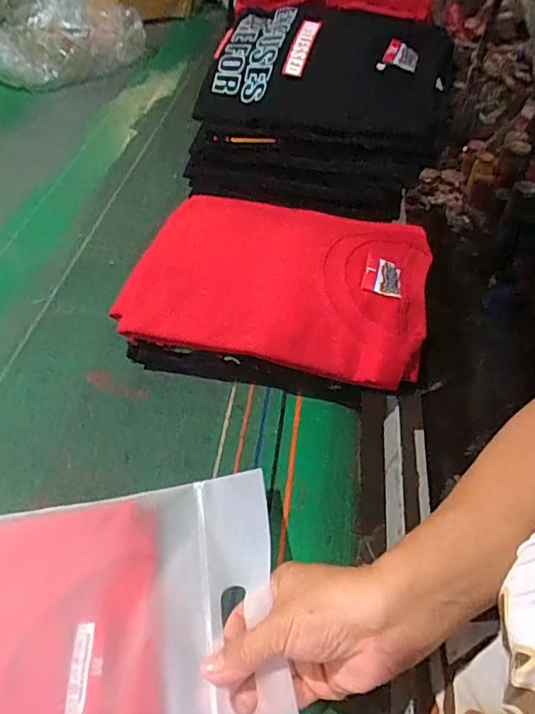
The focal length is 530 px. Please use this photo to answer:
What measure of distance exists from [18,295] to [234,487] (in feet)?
1.085

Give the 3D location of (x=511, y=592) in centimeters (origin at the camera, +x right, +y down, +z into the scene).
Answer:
(13.3, 12.9, 28.6)

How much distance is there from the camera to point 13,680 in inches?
12.60

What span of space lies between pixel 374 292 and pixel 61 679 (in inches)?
14.71

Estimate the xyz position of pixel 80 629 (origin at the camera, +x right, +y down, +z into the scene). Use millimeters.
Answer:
(-118, 172, 336)

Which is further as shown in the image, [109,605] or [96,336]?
[96,336]

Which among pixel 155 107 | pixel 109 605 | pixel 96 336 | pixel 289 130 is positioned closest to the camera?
pixel 109 605

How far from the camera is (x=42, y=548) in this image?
372 mm

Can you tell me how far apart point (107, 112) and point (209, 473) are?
728 millimetres

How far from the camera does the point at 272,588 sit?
13.65 inches

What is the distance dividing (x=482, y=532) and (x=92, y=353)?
38.3 centimetres

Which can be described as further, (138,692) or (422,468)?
(422,468)

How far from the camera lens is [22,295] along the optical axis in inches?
22.20

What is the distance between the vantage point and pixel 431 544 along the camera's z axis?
0.318 meters

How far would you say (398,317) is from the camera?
47.1 cm

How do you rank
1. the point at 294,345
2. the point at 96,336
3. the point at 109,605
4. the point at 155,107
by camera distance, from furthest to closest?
the point at 155,107, the point at 96,336, the point at 294,345, the point at 109,605

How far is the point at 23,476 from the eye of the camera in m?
0.430

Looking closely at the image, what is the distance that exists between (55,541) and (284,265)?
0.310 m

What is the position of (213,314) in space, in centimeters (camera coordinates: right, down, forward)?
(-4.8, -3.8, 46.8)

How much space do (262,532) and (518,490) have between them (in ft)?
0.565

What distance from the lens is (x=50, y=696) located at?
1.034 feet

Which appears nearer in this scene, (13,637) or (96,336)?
(13,637)

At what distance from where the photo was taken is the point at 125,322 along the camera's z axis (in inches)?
18.96
